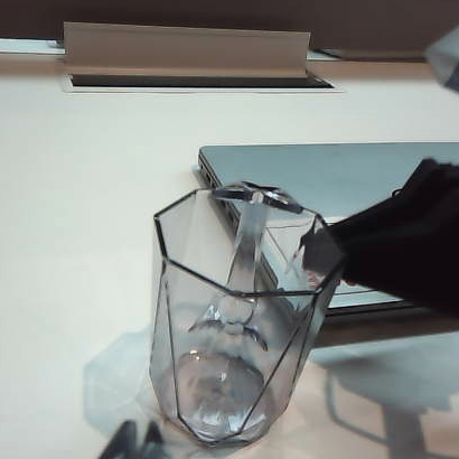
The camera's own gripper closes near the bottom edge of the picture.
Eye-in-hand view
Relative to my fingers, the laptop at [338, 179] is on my right.
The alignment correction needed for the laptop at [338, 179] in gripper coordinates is 13.7 centimetres to the right and 9.5 centimetres down.
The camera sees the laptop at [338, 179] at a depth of 45.0 centimetres.
